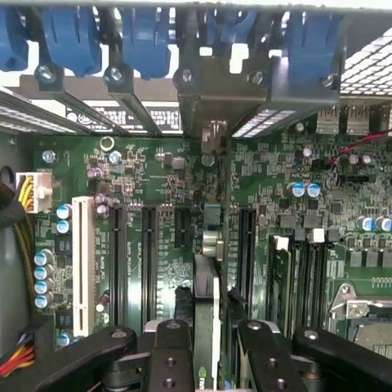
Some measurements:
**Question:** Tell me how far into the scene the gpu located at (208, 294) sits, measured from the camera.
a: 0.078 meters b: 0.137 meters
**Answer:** b

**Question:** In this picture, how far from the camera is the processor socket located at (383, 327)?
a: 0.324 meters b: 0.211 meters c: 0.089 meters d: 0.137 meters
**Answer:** b

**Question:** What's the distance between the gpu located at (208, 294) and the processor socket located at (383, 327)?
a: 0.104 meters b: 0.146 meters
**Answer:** b

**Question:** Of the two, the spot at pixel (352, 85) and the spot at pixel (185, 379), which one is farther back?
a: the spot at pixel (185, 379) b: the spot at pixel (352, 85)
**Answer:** b

